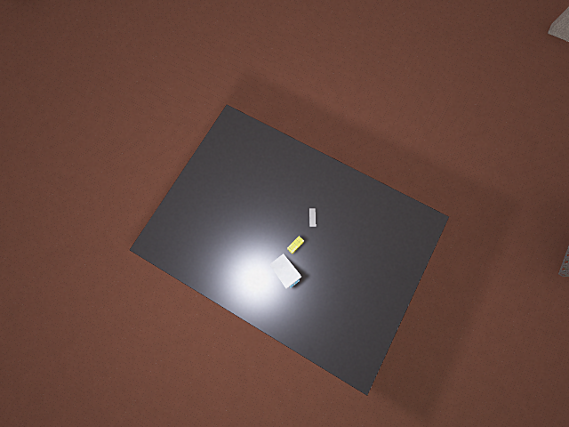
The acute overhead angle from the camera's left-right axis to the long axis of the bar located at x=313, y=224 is 89 deg.
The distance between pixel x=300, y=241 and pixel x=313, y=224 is 9.7 cm.
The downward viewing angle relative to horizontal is 77 deg.
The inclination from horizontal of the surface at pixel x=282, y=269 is 41 deg.
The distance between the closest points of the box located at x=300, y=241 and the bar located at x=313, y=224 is 6.2 cm.
